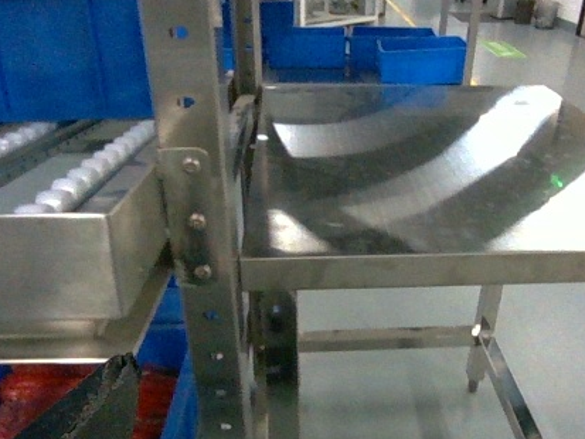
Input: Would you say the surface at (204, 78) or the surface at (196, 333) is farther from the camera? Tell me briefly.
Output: The surface at (196, 333), by depth.
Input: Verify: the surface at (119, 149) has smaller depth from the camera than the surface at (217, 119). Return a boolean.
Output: False
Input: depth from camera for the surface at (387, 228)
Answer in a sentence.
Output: It's 58.8 centimeters away.
